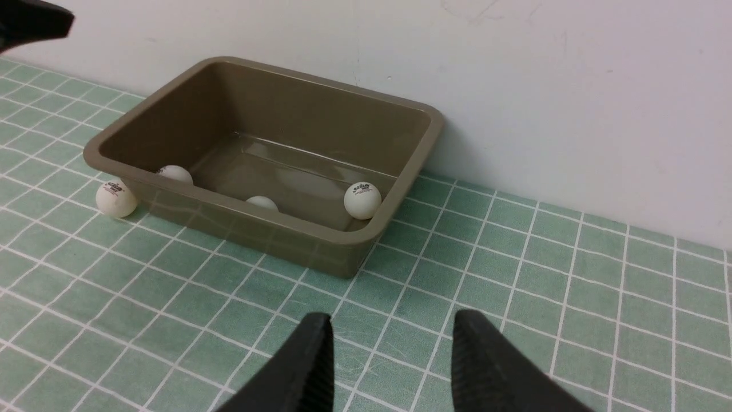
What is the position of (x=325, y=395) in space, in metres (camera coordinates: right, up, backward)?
(-0.010, -0.035, -0.102)

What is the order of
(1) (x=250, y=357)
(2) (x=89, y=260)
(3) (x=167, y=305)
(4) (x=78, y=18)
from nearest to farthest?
(1) (x=250, y=357) → (3) (x=167, y=305) → (2) (x=89, y=260) → (4) (x=78, y=18)

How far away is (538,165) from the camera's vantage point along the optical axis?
56.6 centimetres

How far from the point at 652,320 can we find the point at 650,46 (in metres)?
0.24

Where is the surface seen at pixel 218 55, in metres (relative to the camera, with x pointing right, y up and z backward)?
(-0.198, 0.199, -0.649)

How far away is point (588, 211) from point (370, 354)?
0.30m

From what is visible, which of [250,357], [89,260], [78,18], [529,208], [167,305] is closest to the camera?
[250,357]

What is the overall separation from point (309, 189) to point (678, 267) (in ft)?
1.30

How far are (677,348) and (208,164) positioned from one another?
52.5 cm

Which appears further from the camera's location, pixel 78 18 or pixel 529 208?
pixel 78 18

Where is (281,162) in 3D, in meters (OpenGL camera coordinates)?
(-0.116, 0.064, -0.630)

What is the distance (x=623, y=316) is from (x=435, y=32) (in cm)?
32.4

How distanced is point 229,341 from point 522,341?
0.26m

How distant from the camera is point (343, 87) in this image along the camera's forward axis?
586 millimetres

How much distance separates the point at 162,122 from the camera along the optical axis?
1.874 ft

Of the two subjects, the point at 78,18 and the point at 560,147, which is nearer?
the point at 560,147

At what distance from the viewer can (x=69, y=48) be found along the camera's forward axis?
74.8 cm

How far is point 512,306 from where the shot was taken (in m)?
0.48

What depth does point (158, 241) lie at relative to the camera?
53.0 centimetres

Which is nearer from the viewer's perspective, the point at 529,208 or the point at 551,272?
the point at 551,272

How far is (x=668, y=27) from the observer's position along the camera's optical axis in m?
0.43

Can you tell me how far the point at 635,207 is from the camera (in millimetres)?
556

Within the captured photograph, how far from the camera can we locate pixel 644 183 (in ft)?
1.75
